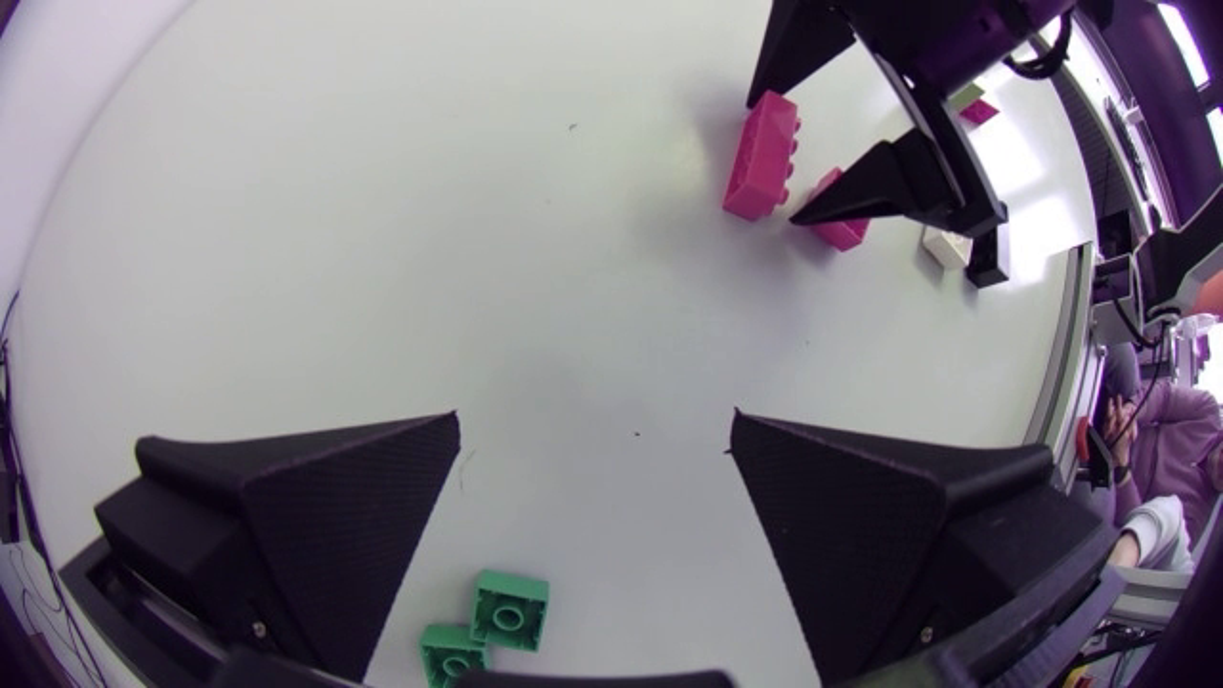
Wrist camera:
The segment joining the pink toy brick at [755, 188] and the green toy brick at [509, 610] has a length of 9 in.
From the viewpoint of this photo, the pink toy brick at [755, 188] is 7 in away.
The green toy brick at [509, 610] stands 1 in high.
